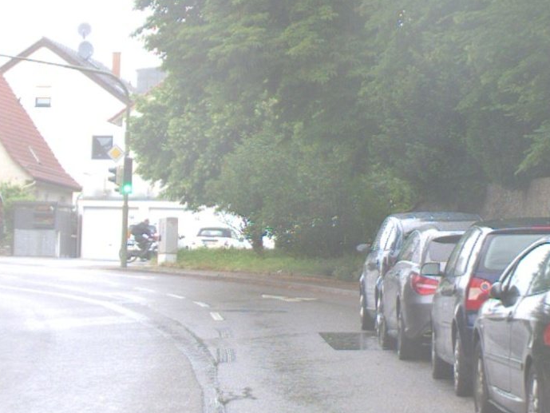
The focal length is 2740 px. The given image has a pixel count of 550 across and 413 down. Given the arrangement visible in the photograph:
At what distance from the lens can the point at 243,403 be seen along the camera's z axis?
21.5m

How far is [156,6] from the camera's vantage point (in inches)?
2619

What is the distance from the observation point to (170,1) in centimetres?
6647

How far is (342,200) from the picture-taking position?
246 ft
